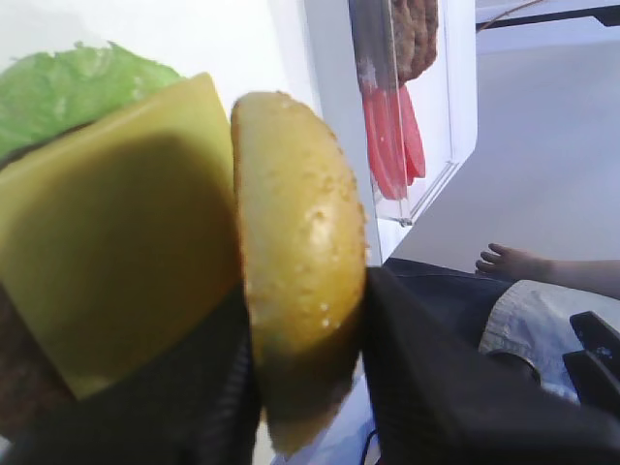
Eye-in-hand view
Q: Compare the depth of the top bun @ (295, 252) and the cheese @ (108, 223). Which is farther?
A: cheese
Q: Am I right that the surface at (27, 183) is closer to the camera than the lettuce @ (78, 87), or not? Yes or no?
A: Yes.
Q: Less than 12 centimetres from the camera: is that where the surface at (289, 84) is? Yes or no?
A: No.
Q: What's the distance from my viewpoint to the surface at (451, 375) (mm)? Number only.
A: 70
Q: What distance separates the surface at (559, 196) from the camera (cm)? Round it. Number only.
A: 151
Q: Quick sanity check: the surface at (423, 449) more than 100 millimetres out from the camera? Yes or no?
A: No.
